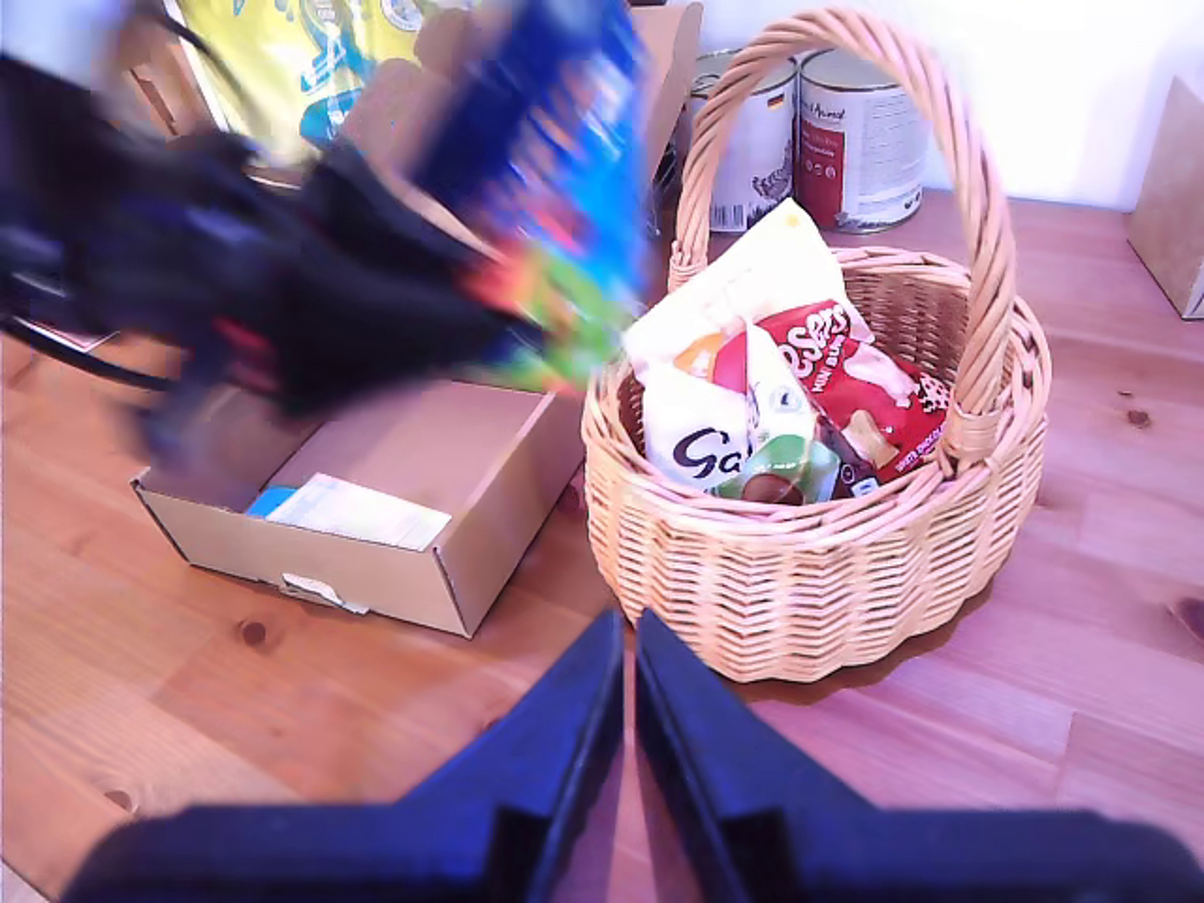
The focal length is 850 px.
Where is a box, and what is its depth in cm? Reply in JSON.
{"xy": [424, 459], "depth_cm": 54.7}
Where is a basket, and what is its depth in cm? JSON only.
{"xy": [792, 593], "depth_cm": 33.0}
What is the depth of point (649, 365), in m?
0.394
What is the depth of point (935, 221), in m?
0.686
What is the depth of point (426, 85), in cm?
64.0
